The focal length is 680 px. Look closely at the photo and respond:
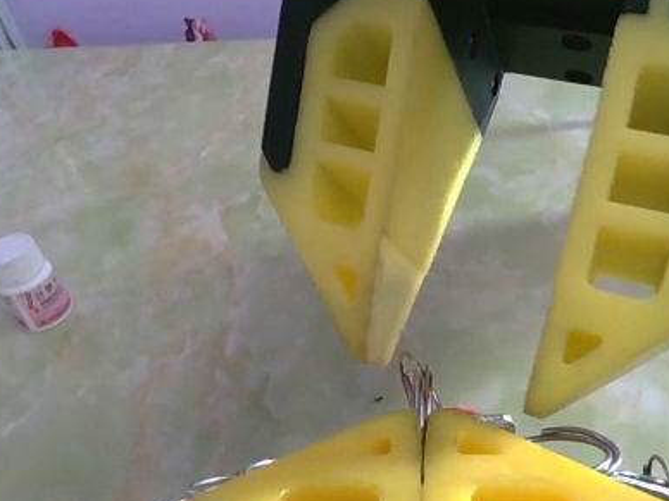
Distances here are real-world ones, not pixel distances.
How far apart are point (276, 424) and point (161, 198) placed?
222mm

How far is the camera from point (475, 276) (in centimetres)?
37.2

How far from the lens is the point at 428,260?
135 millimetres

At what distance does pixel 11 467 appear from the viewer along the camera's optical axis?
337 millimetres

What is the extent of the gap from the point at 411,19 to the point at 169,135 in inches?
18.84

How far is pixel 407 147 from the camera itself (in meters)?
0.11

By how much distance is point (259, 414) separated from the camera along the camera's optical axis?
0.33 meters

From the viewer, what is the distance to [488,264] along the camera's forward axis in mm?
377

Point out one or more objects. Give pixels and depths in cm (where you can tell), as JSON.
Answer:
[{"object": "small white bottle", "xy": [28, 281], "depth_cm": 38.6}, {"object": "small split ring", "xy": [419, 384]}]

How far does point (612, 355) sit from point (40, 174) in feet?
1.72

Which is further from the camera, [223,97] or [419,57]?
[223,97]

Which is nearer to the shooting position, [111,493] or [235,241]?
[111,493]

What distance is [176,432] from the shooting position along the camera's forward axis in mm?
333

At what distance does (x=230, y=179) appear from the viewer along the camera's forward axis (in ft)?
1.62

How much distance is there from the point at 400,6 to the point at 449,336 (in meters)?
0.26

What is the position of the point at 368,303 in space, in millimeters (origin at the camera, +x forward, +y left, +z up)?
(114, -6, -9)

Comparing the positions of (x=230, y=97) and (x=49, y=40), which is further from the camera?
(x=49, y=40)

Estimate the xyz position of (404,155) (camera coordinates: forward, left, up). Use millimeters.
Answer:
(112, -12, 16)
